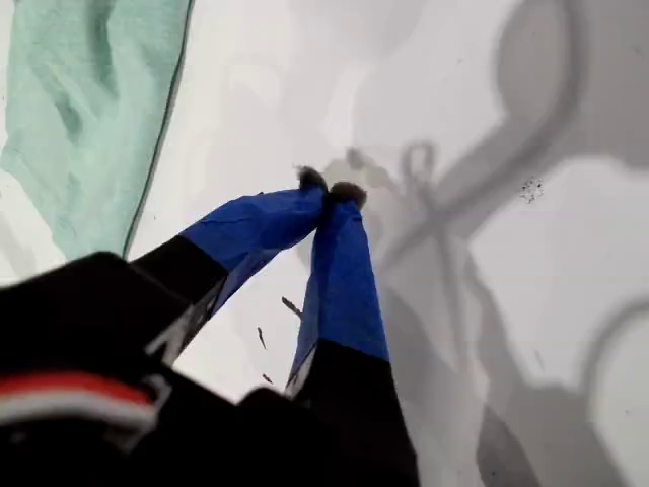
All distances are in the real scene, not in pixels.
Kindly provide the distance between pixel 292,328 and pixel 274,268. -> 0.031 m
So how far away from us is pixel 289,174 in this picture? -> 0.222 m
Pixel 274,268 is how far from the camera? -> 0.246 m
